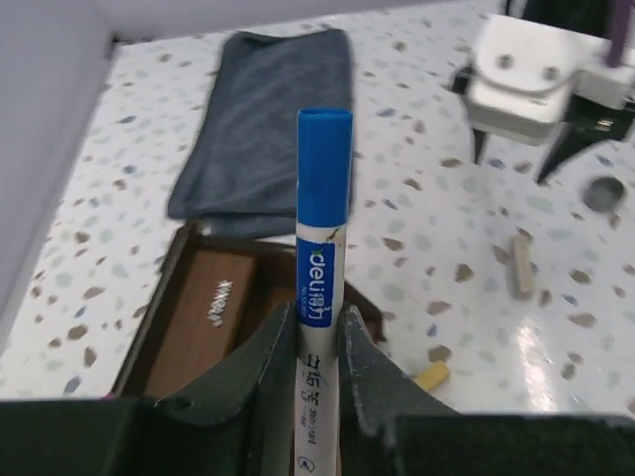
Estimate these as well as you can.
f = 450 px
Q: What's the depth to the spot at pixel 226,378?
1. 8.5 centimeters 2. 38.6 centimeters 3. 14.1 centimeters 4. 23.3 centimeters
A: 1.
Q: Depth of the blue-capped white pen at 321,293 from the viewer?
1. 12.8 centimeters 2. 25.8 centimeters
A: 1.
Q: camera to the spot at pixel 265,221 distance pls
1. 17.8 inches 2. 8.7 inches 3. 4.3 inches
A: 1.
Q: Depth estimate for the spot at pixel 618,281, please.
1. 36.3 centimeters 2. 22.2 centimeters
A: 1.
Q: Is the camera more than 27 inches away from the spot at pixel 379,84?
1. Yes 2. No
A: 2.
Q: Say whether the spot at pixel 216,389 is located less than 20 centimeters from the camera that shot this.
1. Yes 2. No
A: 1.
